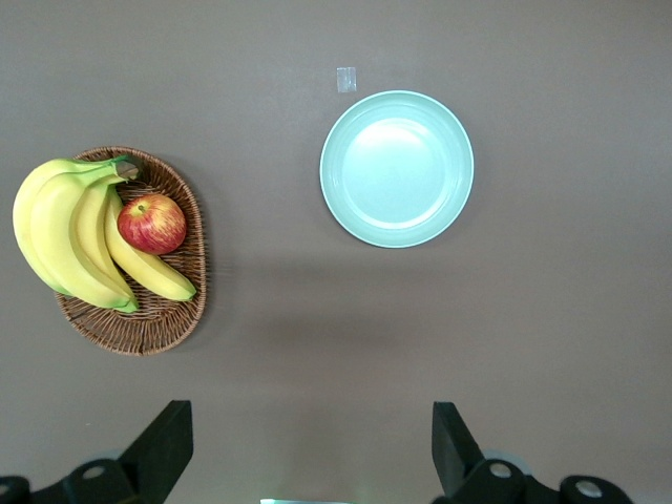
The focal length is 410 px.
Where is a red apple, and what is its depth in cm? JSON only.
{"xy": [150, 223], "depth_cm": 48.6}
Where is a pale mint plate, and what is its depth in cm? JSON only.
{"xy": [397, 156], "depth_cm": 53.5}
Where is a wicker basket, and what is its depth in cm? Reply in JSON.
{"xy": [162, 324], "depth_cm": 56.7}
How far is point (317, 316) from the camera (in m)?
0.583
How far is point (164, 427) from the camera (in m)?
0.127
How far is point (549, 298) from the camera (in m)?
0.582
